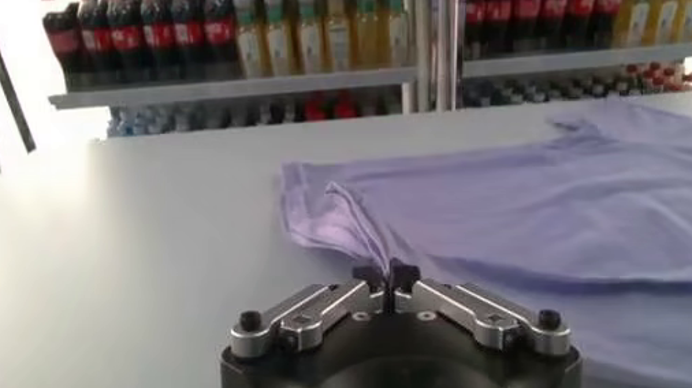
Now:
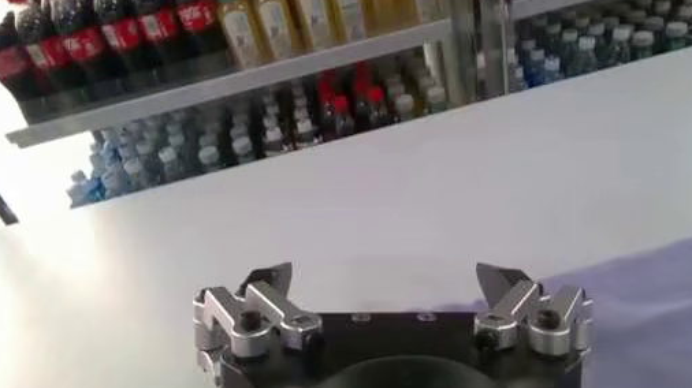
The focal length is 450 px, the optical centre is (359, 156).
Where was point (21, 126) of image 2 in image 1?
[61, 92]
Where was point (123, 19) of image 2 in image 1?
[161, 24]
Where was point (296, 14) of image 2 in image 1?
[296, 43]
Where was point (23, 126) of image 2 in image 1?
[63, 92]
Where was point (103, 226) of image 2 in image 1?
[134, 147]
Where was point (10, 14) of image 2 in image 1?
[74, 4]
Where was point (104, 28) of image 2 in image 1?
[145, 27]
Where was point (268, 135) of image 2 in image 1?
hidden
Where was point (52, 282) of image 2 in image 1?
[101, 169]
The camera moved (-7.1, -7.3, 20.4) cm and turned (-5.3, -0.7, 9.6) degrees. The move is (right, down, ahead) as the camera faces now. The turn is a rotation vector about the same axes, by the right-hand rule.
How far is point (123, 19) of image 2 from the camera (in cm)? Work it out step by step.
Same point in image 1: (161, 24)
Lens distortion: small
With the camera's turn undone = (161, 24) rotated by (5.3, 0.7, -9.6) degrees = (139, 14)
Disparity in x = 139 - 123 = 16 px
Pixels from centre = 139 - 359 = -220 px
Depth = (focal length · move right - pixels from centre · move ahead) / disparity = (450 · (-7.1) - (-220) · 20.4) / 16 = (-3195 - (-4488)) / 16 = 1293 / 16 = 80.8 cm
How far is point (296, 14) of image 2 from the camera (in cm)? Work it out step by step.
Same point in image 1: (296, 43)
Lens distortion: small
With the camera's turn undone = (296, 43) rotated by (5.3, 0.7, -9.6) degrees = (278, 10)
Disparity in x = 278 - 296 = -18 px
Pixels from centre = 278 - 359 = -81 px
Depth = (focal length · move right - pixels from centre · move ahead) / disparity = (450 · (-7.1) - (-81) · 20.4) / (-18) = (-3195 - (-1652.4)) / (-18) = -1542.6 / (-18) = 85.7 cm
